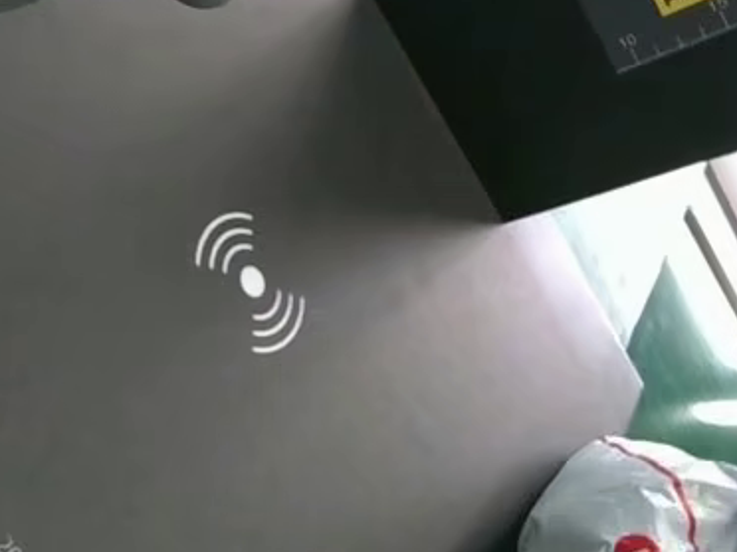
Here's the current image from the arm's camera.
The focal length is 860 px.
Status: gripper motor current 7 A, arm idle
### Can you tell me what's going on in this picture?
A large, plain grey surface with a white printed symbol fills most of the view. A black object with ruler-like markings juts in at the top right, casting a shadow across the grey. Along the right side there is a brightly lit area, something green and a crinkled whitish bag.

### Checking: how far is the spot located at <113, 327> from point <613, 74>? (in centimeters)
22.4 cm

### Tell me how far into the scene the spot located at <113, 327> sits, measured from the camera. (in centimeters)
25.0 cm

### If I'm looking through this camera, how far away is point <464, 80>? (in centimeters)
38.7 cm

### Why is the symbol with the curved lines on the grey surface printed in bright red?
The symbol with the curved lines is actually white, not red.

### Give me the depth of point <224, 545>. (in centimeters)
26.1 cm

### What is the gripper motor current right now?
The gripper motor current is 7 A.

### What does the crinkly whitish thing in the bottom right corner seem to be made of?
It looks like thin, shiny plastic.

